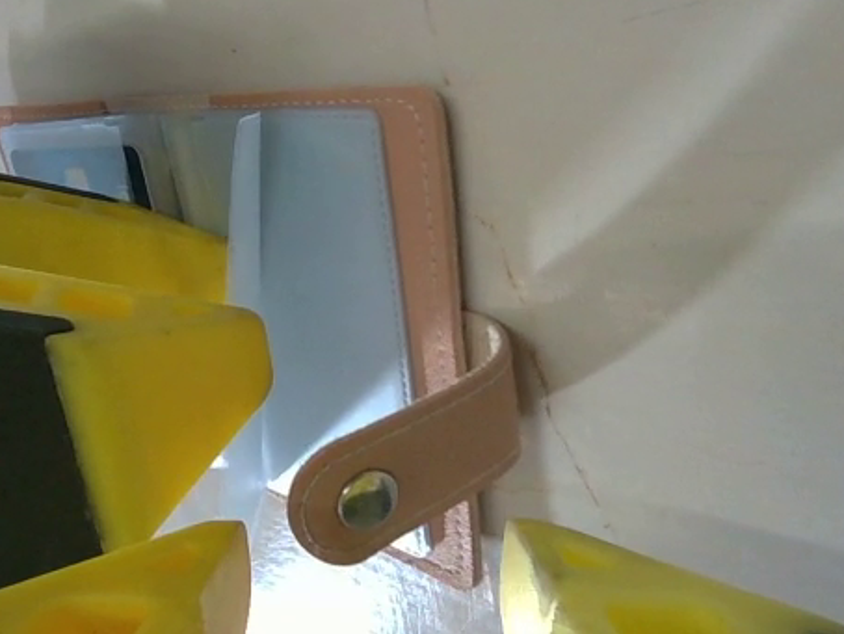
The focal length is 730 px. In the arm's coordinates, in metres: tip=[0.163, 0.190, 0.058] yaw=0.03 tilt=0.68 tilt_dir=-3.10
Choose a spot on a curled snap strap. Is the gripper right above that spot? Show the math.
Curled snap strap: pixel (408, 463)
Going straight down, the gripper lands at: (503, 436)
Error right in the image ≈ -0.006 m
Error up in the image ≈ 0.001 m
Image right, in the arm's axes = (cos(yaw), sin(yaw)) = (cos(0.03), sin(0.03)) = (1.000, 0.030)
Image up, in the arm's axes = (-sin(yaw), cos(yaw)) = (-0.030, 1.000)
Move = error right × image right + error up × image up = -0.006 × (1.000, 0.030) + 0.001 × (-0.030, 1.000) = (-0.006, 0.001) m
Target = tip + move = (0.163, 0.190) + (-0.006, 0.001) = (0.157, 0.191) m
Length of the move = √((-0.006)² + 0.001²) = 0.006 m
Lined up (within 0.02 m)? 0.006 < 0.02, so yes
